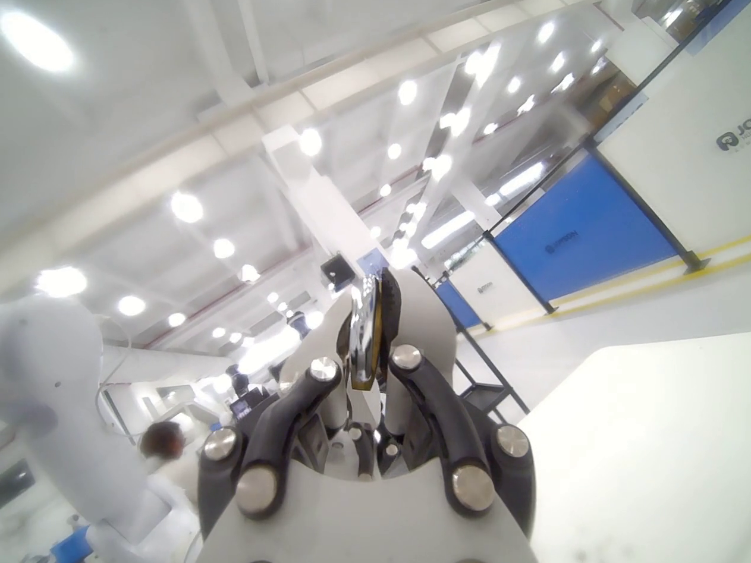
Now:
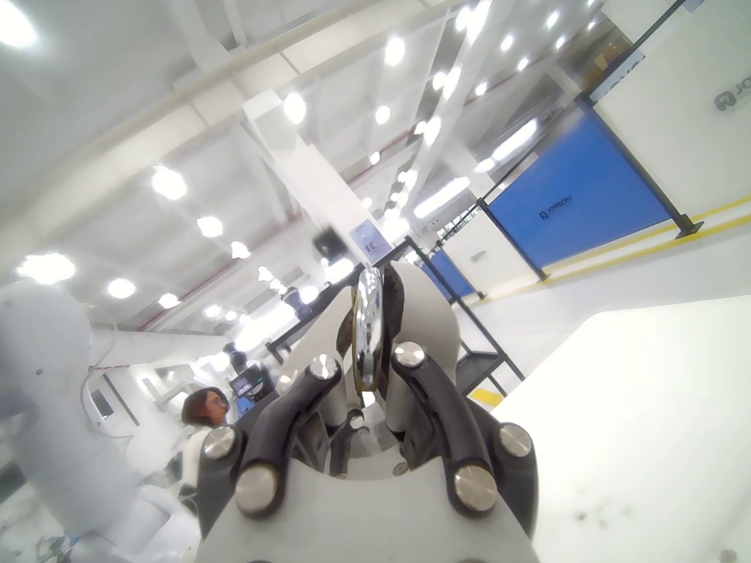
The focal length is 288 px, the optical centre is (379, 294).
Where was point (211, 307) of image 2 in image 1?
[218, 328]
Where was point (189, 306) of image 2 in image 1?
[196, 326]
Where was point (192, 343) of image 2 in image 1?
[195, 363]
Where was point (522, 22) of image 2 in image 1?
[529, 66]
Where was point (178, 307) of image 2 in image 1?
[184, 326]
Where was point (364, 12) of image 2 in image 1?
[379, 57]
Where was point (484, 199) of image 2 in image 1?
[490, 231]
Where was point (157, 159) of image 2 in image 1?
[177, 183]
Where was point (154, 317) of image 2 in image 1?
[161, 336]
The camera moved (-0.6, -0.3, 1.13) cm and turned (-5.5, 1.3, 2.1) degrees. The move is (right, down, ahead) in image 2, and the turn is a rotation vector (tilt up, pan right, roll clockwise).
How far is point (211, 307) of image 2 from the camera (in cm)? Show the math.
Match in image 1: (218, 328)
Lens distortion: small
With the camera's turn undone = (218, 328) rotated by (5.5, -1.3, -2.1) degrees = (211, 306)
Disparity in y = 306 − 307 = -1 px, too small to triangulate
Depth by eye ≈ 619.7 cm
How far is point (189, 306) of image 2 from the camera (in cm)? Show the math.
Match in image 1: (196, 326)
Lens distortion: small
With the camera's turn undone = (196, 326) rotated by (5.5, -1.3, -2.1) degrees = (189, 305)
Disparity in y = 305 − 306 = -1 px, too small to triangulate
Depth by eye ≈ 576.3 cm
